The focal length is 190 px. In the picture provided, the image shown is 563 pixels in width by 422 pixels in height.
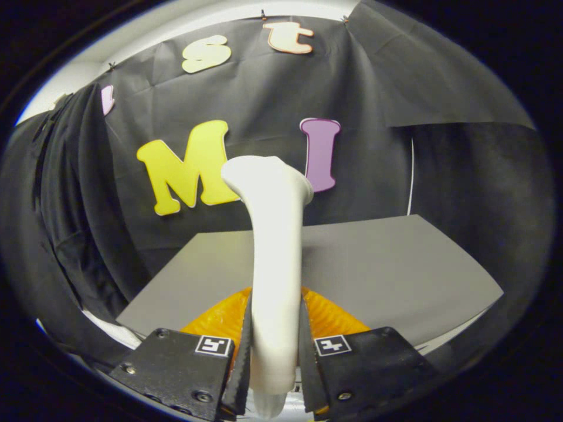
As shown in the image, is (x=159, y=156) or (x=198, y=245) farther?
(x=159, y=156)

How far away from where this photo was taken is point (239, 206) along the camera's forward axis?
0.633 metres

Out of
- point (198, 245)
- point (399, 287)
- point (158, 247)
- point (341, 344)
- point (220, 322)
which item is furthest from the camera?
point (158, 247)

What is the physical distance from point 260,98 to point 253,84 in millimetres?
71

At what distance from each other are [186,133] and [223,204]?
1.034ft

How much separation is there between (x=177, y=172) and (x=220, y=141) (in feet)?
0.625

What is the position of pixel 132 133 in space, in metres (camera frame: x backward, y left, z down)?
(-0.491, 0.575, -0.347)

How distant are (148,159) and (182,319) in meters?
0.630

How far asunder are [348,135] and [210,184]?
503mm

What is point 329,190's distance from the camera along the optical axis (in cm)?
64.0

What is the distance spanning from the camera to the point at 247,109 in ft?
1.705

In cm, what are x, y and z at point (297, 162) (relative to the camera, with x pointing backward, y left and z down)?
(-59.7, -5.1, -18.3)

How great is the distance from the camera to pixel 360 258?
0.795 ft

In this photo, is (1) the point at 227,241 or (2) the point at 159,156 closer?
(1) the point at 227,241

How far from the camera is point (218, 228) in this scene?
0.651 meters

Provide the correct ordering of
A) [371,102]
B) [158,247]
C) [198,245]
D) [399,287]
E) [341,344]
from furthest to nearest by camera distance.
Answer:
[158,247] > [371,102] > [198,245] > [399,287] > [341,344]

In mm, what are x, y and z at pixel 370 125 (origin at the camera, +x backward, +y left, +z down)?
(-514, -298, -328)

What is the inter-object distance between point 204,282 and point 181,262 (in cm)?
9.9

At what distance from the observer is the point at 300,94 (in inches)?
19.74

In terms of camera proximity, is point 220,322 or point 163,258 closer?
point 220,322

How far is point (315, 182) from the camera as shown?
0.626m

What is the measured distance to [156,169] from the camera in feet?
1.801

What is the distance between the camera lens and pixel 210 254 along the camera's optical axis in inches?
12.62
